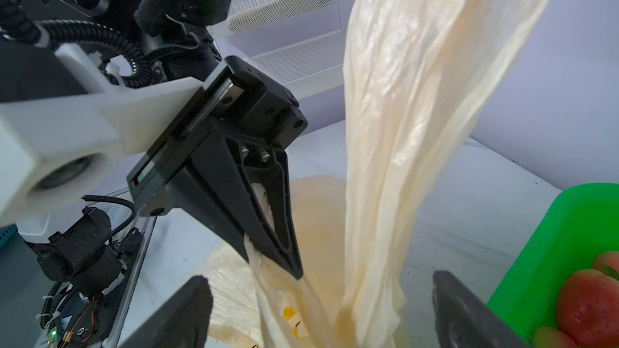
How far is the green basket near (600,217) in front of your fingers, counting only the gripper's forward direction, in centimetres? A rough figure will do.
17cm
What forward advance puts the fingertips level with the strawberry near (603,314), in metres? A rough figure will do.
0.09m
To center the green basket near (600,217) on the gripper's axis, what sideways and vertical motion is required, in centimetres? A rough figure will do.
33cm right, 13cm down
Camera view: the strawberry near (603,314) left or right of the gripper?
Right
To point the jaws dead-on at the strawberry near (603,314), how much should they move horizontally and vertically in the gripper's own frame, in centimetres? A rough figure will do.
27cm right, 17cm down
